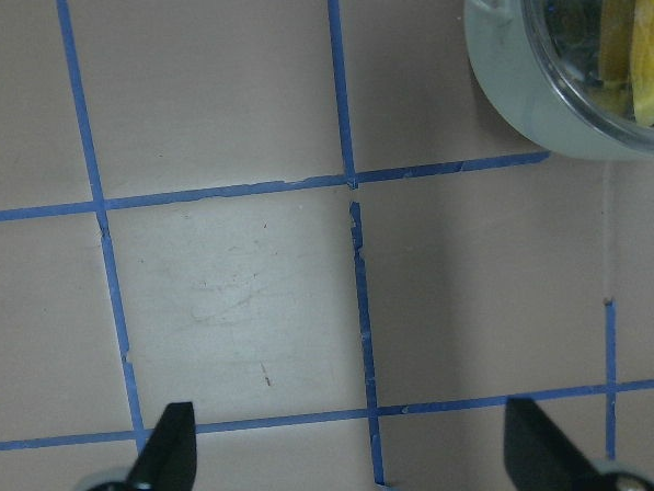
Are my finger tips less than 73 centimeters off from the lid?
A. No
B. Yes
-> B. Yes
